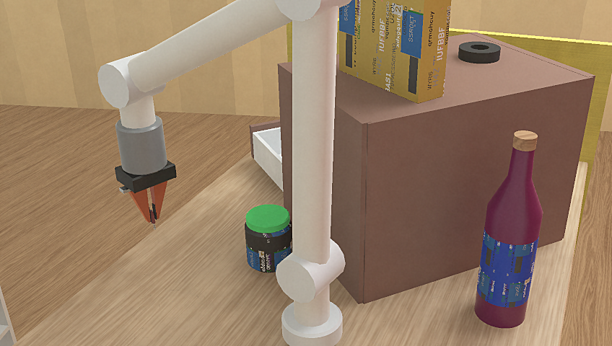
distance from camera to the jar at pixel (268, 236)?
1057 millimeters
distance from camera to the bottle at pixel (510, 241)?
890 millimeters
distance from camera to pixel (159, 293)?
1054 millimeters
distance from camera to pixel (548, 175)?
1076 millimeters
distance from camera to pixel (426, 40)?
896 millimeters
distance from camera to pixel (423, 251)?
1025 millimeters
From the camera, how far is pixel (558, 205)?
1121 millimeters
